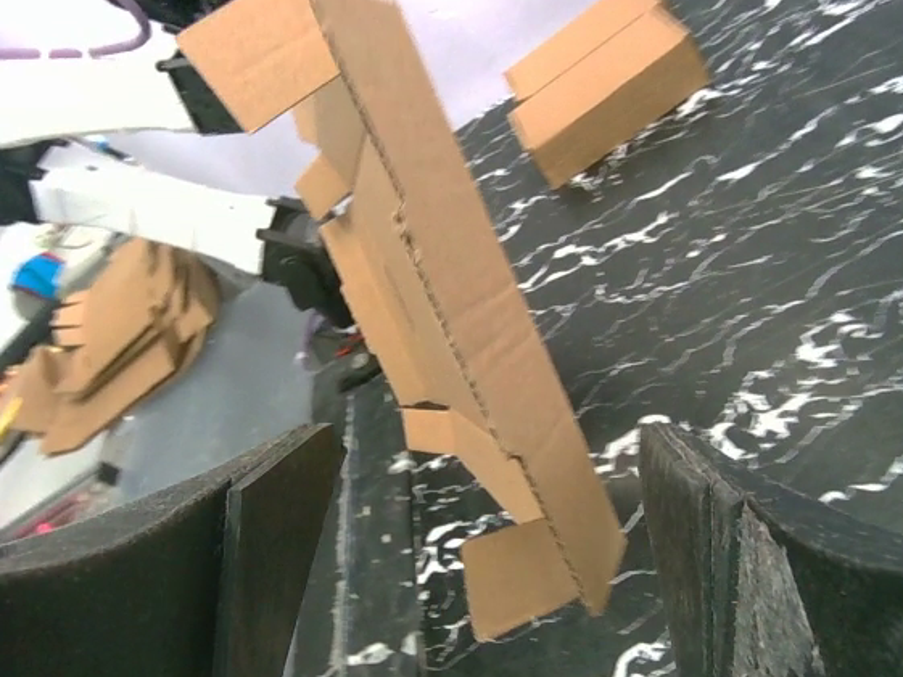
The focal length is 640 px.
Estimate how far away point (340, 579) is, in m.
0.509
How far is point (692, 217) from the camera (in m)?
0.516
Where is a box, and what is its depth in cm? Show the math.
Pixel: (623, 65)
Edges: (518, 137), (680, 23)
Size in the image = sqrt((680 - 518)^2 + (137 - 23)^2) = 198 px
Physical size ≈ 18.4 cm
Distance from the camera = focal length * physical size / size in the image = 640 * 18.4 / 198 = 59.5 cm
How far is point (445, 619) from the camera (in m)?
0.437
